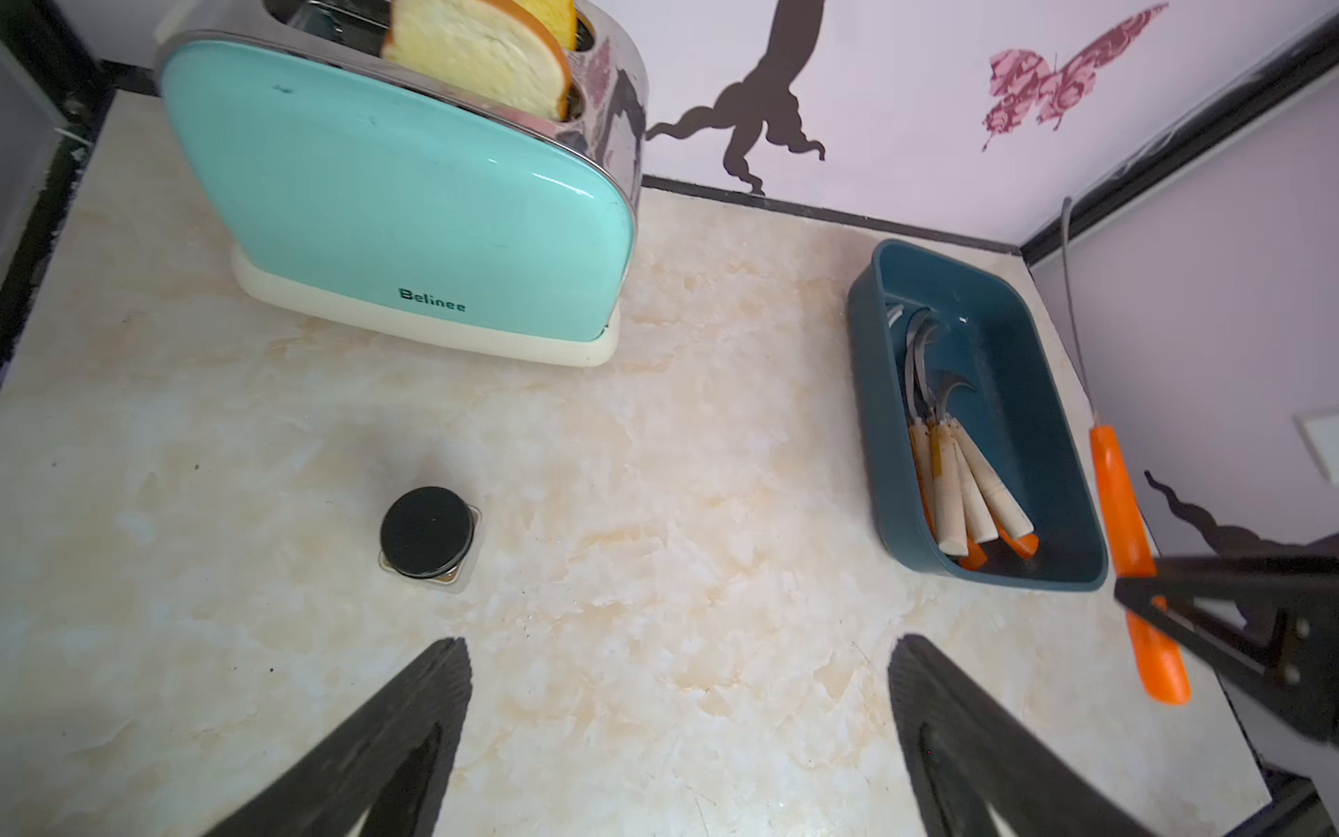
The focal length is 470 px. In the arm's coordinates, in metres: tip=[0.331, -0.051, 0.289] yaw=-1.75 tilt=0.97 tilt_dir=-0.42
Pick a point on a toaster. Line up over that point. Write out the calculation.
Toaster: at (405, 210)
Where the gripper would land: (544, 654)
Gap right in the image ~ -0.114 m
Gap up in the image ~ 0.206 m
Image right, in the arm's axes = (cos(yaw), sin(yaw)) = (cos(-1.75), sin(-1.75)) = (-0.178, -0.984)
Image up, in the arm's axes = (-sin(yaw), cos(yaw)) = (0.984, -0.178)
Move = gap right * image right + gap up * image up = -0.114 * (-0.178, -0.984) + 0.206 * (0.984, -0.178) = (0.223, 0.076) m
Goal = tip + move = (0.331, -0.051) + (0.223, 0.076) = (0.554, 0.025) m
Length of the move = sqrt(0.223**2 + 0.076**2) = 0.236 m
Lined up before the move (within 0.02 m)? 0.236 >= 0.02, so no
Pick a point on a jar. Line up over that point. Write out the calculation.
Jar: at (427, 532)
Where the gripper would land: (544, 654)
Gap right in the image ~ -0.074 m
Gap up in the image ~ 0.053 m
Image right, in the arm's axes = (cos(yaw), sin(yaw)) = (cos(-1.75), sin(-1.75)) = (-0.178, -0.984)
Image up, in the arm's axes = (-sin(yaw), cos(yaw)) = (0.984, -0.178)
Move = gap right * image right + gap up * image up = -0.074 * (-0.178, -0.984) + 0.053 * (0.984, -0.178) = (0.065, 0.063) m
Goal = tip + move = (0.331, -0.051) + (0.065, 0.063) = (0.396, 0.012) m
Length of the move = sqrt(0.065**2 + 0.063**2) = 0.091 m
Lined up before the move (within 0.02 m)? 0.091 >= 0.02, so no
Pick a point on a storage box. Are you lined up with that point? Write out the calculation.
Storage box: at (870, 405)
Where the gripper would land: (544, 654)
Gap right in the image ~ 0.301 m
Gap up in the image ~ 0.216 m
Image right, in the arm's axes = (cos(yaw), sin(yaw)) = (cos(-1.75), sin(-1.75)) = (-0.178, -0.984)
Image up, in the arm's axes = (-sin(yaw), cos(yaw)) = (0.984, -0.178)
Move = gap right * image right + gap up * image up = 0.301 * (-0.178, -0.984) + 0.216 * (0.984, -0.178) = (0.159, -0.335) m
Goal = tip + move = (0.331, -0.051) + (0.159, -0.335) = (0.490, -0.386) m
Length of the move = sqrt(0.159**2 + (-0.335)**2) = 0.371 m
Lined up (within 0.02 m)? 0.371 >= 0.02, so no
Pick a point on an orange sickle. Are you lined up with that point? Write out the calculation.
Orange sickle: at (1116, 493)
Where the gripper would land: (544, 654)
Gap right in the image ~ 0.291 m
Gap up in the image ~ 0.078 m
Image right, in the arm's axes = (cos(yaw), sin(yaw)) = (cos(-1.75), sin(-1.75)) = (-0.178, -0.984)
Image up, in the arm's axes = (-sin(yaw), cos(yaw)) = (0.984, -0.178)
Move = gap right * image right + gap up * image up = 0.291 * (-0.178, -0.984) + 0.078 * (0.984, -0.178) = (0.025, -0.300) m
Goal = tip + move = (0.331, -0.051) + (0.025, -0.300) = (0.356, -0.351) m
Length of the move = sqrt(0.025**2 + (-0.300)**2) = 0.301 m
Lined up (within 0.02 m)? 0.301 >= 0.02, so no
